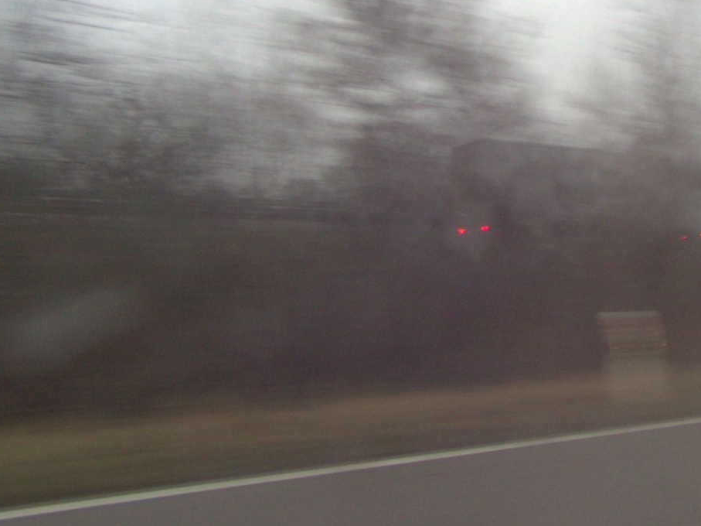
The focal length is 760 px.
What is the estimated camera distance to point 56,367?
8845 millimetres

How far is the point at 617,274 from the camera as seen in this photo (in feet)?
41.5

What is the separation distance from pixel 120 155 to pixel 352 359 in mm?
4147

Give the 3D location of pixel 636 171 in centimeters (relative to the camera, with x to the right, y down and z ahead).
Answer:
(522, -161, 1325)

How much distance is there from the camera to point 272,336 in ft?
33.3

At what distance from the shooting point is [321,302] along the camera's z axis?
411 inches

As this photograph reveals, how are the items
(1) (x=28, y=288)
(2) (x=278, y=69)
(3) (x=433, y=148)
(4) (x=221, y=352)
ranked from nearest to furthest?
(1) (x=28, y=288) < (4) (x=221, y=352) < (2) (x=278, y=69) < (3) (x=433, y=148)

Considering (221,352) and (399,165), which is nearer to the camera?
(221,352)

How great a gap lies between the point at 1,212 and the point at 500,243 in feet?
21.8

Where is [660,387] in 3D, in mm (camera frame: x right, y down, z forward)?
(3392, 1313, 7942)

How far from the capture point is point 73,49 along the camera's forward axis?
11.5 m

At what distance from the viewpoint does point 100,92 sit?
1247 cm

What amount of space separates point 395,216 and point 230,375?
3425 mm

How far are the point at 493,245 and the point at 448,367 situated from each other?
189 cm

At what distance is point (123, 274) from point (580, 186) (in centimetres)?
742

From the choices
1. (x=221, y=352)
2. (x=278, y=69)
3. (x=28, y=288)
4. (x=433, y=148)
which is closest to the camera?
(x=28, y=288)

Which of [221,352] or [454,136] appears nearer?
[221,352]

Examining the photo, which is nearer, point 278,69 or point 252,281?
point 252,281

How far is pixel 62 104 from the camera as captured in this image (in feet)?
36.3

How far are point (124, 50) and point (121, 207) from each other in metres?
2.85

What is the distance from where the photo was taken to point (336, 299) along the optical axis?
10.4m

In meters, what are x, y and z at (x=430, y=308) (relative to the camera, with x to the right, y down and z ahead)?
(1.16, 0.63, 10.89)

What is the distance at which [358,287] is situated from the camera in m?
10.4
